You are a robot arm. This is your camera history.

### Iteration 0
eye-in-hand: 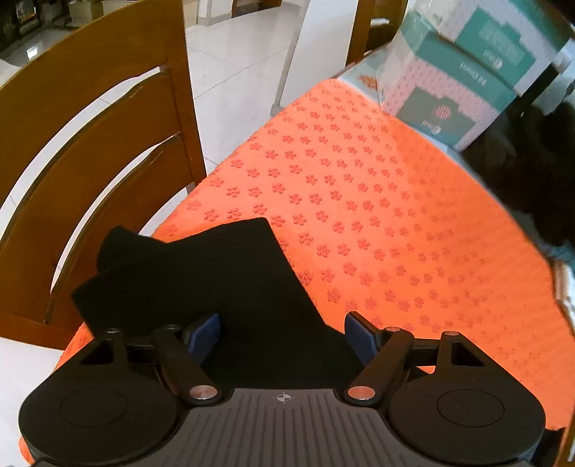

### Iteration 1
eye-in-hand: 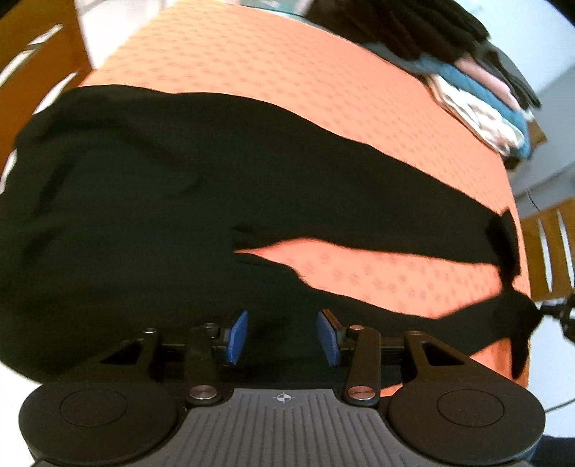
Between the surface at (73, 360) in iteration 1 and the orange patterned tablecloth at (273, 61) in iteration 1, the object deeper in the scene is the orange patterned tablecloth at (273, 61) in iteration 1.
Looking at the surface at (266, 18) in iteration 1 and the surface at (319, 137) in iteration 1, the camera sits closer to the surface at (319, 137) in iteration 1.
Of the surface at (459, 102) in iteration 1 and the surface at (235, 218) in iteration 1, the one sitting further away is the surface at (459, 102) in iteration 1.
